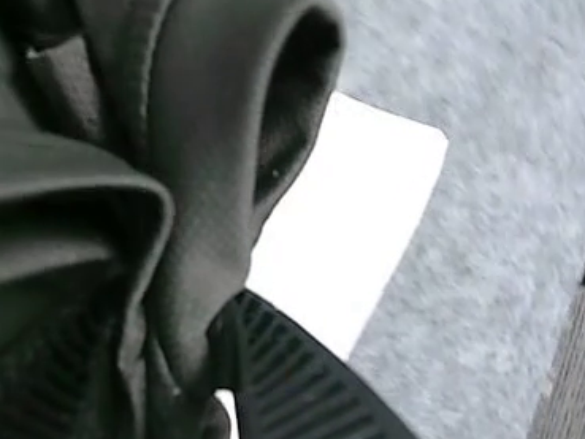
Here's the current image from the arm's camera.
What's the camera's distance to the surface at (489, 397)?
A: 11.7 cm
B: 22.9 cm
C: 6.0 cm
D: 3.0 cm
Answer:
B: 22.9 cm
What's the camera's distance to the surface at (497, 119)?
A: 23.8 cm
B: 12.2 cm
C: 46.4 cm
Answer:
A: 23.8 cm
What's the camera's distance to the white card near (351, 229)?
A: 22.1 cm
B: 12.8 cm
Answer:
A: 22.1 cm
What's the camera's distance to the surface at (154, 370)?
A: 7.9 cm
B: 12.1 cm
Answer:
B: 12.1 cm
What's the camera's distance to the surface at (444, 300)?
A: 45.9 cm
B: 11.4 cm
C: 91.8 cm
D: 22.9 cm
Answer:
D: 22.9 cm
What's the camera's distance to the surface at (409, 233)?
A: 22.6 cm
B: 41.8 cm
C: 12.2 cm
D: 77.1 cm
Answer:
A: 22.6 cm
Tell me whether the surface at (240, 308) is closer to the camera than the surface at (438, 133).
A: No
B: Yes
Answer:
B: Yes
